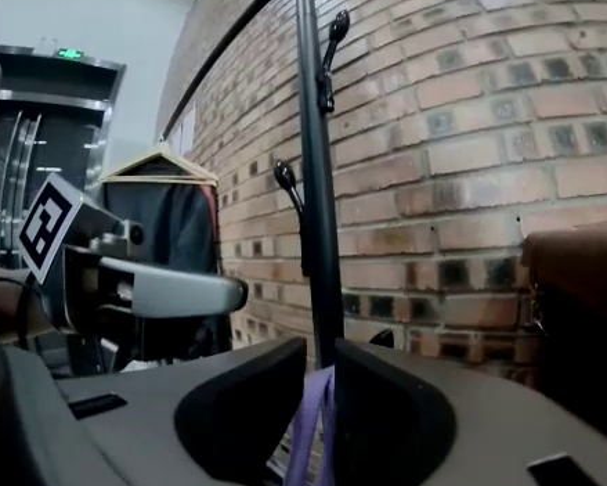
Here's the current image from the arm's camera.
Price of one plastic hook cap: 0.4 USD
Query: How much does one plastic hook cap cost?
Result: One plastic hook cap costs 0.4 USD.
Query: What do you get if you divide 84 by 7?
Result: Dividing 84 by 7 gives 12.
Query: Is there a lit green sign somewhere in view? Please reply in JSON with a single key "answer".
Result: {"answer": "yes"}
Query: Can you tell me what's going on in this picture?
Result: A gripper holds a purple strap in front of a black pole with hooks, with a brick wall behind it and a dark garment on a hanger to the left.
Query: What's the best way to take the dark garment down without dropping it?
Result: Lift it by the hanger's top.
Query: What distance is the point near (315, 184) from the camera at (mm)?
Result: around 163 millimeters
